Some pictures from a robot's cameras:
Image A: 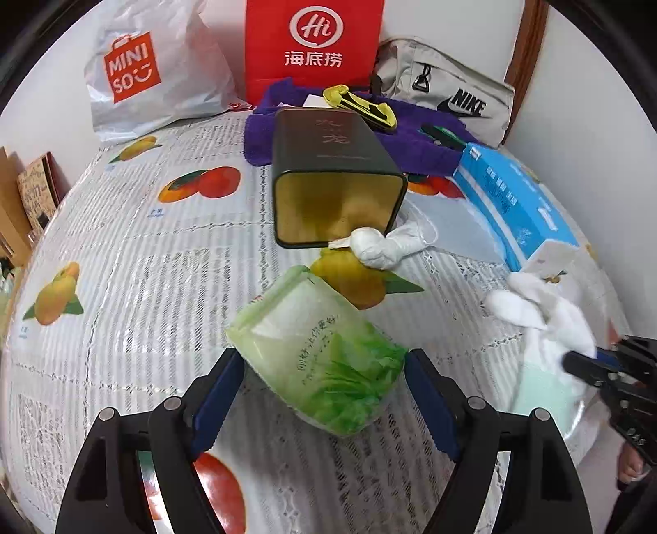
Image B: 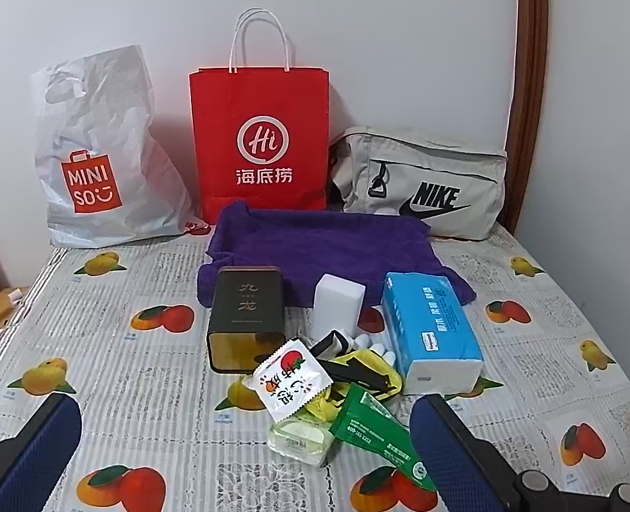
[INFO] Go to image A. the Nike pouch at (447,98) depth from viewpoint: 0.34 m
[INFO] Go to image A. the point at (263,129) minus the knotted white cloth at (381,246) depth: 0.04 m
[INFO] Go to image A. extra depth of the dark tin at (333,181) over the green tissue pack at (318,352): 0.03 m
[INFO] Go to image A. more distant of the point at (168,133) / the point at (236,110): The point at (236,110)
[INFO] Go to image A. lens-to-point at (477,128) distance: 0.38 m
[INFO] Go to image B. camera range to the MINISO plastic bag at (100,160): 0.50 m
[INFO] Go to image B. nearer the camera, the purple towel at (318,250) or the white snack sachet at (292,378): The white snack sachet
